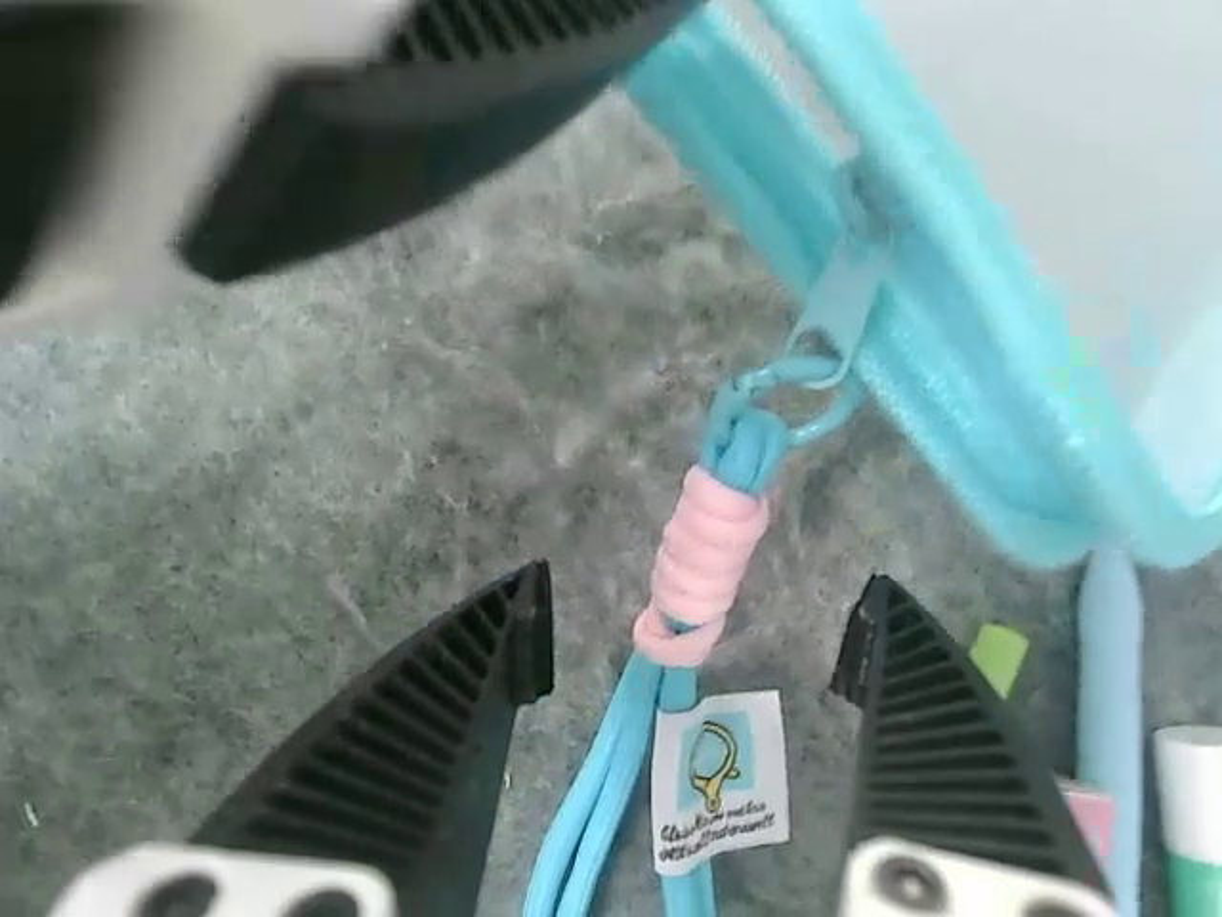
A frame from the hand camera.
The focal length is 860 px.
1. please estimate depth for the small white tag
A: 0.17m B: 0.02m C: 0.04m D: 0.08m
A: 0.17m
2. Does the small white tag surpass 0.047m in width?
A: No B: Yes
A: No
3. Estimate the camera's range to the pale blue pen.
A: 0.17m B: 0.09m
A: 0.17m
